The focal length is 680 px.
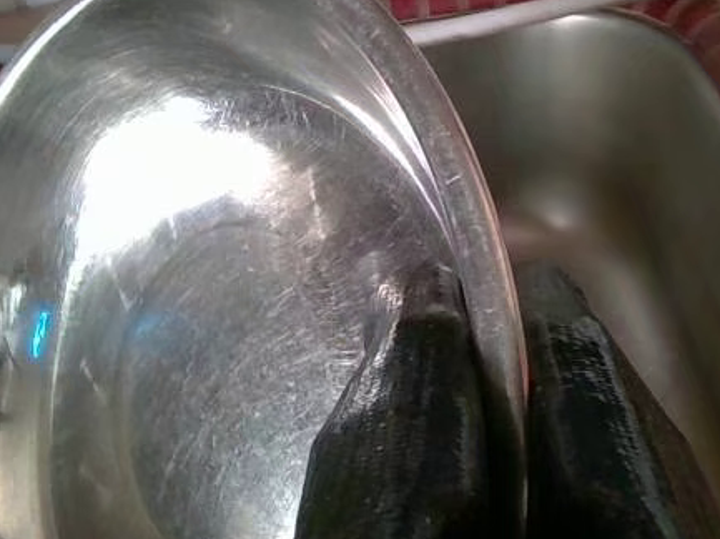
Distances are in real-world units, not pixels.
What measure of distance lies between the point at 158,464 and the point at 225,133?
2.89 inches

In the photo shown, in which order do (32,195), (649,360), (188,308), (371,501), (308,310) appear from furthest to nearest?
(649,360) → (32,195) → (188,308) → (308,310) → (371,501)

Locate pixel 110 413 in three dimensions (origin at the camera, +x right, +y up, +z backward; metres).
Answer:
(-0.058, -0.034, -0.162)

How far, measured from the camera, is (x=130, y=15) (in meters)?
0.14

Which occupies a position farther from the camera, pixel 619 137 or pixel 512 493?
pixel 619 137

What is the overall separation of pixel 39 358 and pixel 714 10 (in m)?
0.28

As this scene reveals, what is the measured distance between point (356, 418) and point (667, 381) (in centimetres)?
24.9

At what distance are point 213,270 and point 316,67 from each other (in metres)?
0.05

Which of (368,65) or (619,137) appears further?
(619,137)

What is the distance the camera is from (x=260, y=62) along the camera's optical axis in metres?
0.13

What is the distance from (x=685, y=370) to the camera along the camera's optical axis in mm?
262

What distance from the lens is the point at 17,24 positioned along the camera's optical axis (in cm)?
38.4

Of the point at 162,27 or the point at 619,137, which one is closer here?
the point at 162,27

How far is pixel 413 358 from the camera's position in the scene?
0.07 meters

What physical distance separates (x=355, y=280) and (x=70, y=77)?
8.8cm

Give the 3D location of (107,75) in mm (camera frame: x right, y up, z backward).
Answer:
(-57, 44, -155)

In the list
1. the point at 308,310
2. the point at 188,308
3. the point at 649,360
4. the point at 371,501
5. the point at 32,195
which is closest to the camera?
the point at 371,501

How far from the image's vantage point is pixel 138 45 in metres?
0.14

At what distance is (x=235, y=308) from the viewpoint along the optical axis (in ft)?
0.47

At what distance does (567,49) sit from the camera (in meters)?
0.30

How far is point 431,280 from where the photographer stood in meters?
0.08

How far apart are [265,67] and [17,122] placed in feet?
0.24

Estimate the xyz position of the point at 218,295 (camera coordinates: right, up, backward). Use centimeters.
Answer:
(-3.0, -0.5, -14.6)
